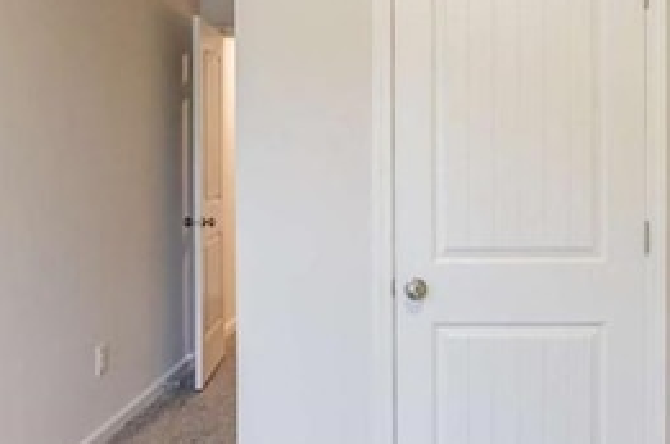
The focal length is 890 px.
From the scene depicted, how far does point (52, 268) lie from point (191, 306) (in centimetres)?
148

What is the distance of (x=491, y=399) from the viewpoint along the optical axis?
2.58 metres

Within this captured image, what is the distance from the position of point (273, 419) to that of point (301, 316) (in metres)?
0.31

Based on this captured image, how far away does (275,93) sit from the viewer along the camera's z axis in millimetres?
2540

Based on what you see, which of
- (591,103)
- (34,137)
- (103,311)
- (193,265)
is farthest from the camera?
(193,265)

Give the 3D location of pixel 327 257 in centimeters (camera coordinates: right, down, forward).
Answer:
(-1, 10, 258)

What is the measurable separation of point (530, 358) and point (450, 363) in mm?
230

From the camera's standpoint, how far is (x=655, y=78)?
2386 mm

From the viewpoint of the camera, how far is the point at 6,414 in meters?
3.19

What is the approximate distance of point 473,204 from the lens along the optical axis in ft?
8.28

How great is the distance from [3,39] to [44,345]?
1.12 m

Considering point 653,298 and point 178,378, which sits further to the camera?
point 178,378

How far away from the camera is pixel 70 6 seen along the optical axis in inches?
143

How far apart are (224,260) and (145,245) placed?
33.7 inches

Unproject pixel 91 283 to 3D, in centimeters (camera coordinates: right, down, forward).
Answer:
(-99, 25, 387)

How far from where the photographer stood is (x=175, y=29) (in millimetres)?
4910

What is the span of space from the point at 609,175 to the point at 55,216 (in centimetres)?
213

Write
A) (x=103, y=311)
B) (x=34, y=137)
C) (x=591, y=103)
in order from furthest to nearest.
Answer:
(x=103, y=311) → (x=34, y=137) → (x=591, y=103)

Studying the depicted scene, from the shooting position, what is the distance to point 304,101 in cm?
254

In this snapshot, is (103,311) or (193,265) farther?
(193,265)

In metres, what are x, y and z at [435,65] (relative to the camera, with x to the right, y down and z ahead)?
(0.29, -0.45, 2.50)

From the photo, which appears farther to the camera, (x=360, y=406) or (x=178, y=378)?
(x=178, y=378)

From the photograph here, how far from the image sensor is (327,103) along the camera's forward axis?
8.30 feet
